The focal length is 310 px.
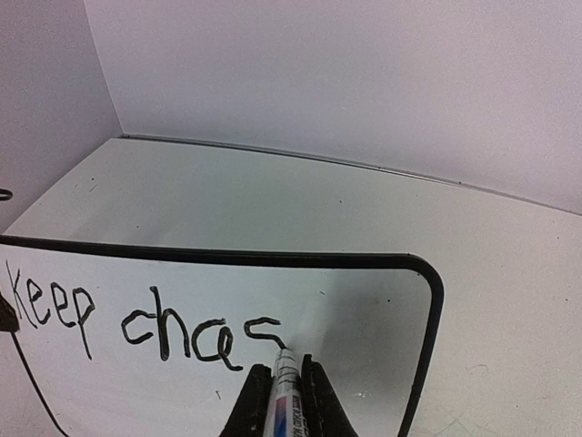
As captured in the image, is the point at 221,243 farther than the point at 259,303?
Yes

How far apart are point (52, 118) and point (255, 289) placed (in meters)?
0.73

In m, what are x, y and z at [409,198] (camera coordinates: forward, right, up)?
(0.460, 0.194, 0.034)

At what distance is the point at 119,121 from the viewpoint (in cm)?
76.2

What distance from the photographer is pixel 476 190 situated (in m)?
0.46

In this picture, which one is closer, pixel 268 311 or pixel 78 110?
pixel 268 311

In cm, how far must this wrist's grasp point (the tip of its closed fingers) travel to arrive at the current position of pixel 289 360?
4.4

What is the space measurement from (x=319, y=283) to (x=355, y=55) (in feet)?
1.43

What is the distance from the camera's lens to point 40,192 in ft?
1.91

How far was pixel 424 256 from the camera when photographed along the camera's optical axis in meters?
0.37

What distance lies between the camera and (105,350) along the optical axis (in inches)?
6.29

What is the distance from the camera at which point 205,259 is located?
0.442ft

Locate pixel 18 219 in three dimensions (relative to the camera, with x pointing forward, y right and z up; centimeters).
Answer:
(52.3, -58.9, 0.1)

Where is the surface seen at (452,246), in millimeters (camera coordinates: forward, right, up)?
(382, 227, -35)

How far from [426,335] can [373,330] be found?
2.6cm

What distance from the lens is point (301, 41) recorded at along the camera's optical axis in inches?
18.03

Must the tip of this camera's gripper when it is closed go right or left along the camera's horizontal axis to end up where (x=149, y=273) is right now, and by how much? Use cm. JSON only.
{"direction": "left", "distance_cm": 6.8}

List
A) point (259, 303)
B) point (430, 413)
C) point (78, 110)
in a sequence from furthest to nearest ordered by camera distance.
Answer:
1. point (78, 110)
2. point (430, 413)
3. point (259, 303)

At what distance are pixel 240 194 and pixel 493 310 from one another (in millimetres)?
402

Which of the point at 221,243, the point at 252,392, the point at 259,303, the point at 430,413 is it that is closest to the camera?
the point at 252,392

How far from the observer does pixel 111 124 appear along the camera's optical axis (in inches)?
29.22

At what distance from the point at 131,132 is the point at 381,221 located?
2.295 ft

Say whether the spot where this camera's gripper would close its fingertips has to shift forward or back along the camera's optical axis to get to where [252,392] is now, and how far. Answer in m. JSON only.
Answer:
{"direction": "back", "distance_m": 0.017}

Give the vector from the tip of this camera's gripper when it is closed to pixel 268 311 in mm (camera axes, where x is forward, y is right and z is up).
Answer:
(42, -9, 10)

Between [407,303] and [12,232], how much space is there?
2.391 feet

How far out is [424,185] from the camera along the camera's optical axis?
1.579 ft

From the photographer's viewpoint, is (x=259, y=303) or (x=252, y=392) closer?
(x=252, y=392)
